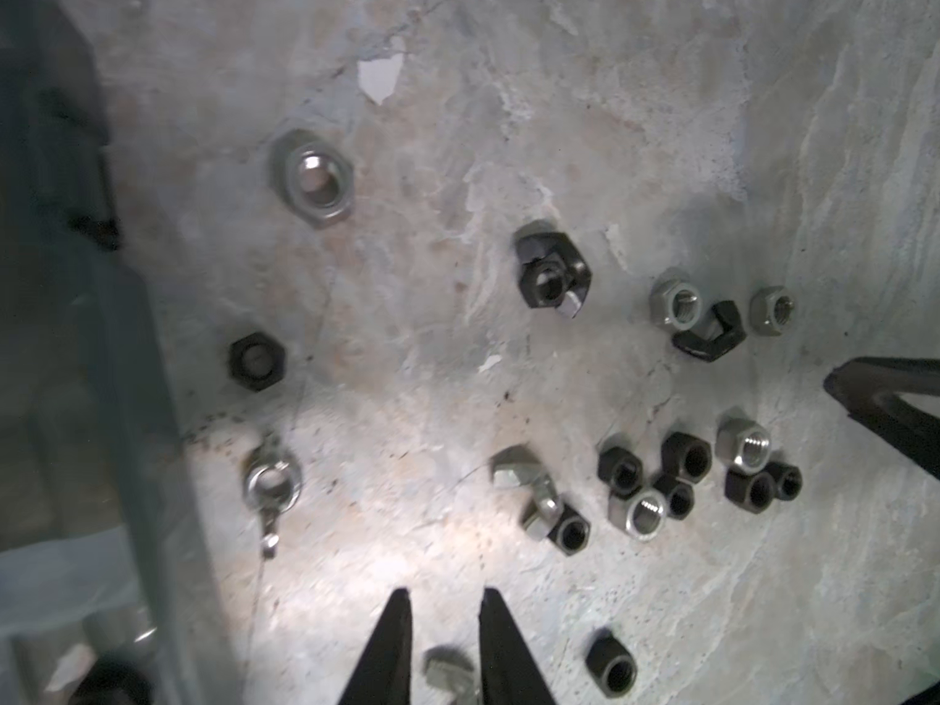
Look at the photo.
(1) Does the small black hex nut near (257, 352) lie within 130 mm of the gripper's fingertips in a direct line? (yes/no)
Solution: yes
(2) If the large silver hex nut near (311, 169) were slid to the small black hex nut near (257, 352), which way would it move in the image, down or up?
Solution: down
(3) Would the gripper fingertips overshoot the large silver hex nut near (311, 169) given a forward move of 56 mm? (yes/no)
Solution: no
(4) Should the robot move its gripper left or right to get away from the large silver hex nut near (311, 169)?
Solution: right
